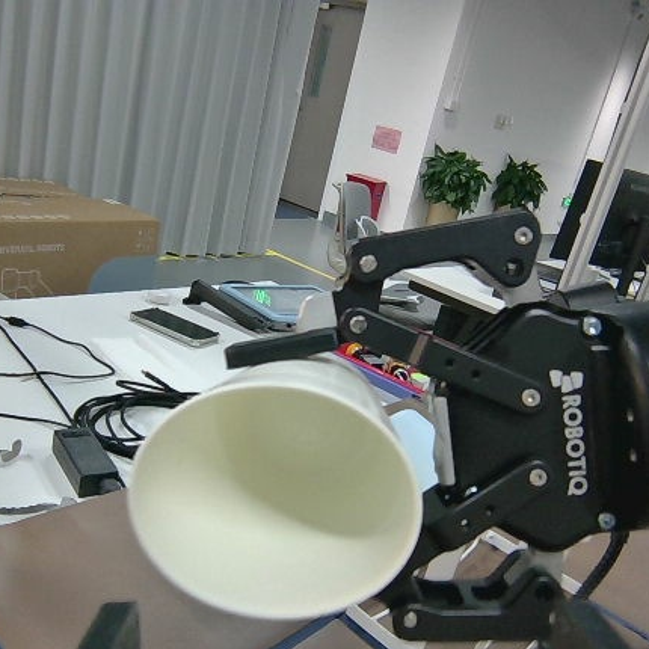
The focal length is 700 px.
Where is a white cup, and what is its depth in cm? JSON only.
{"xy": [273, 497], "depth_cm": 23.7}
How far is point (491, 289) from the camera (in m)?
0.251
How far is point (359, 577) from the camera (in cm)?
20.8
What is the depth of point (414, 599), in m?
0.230
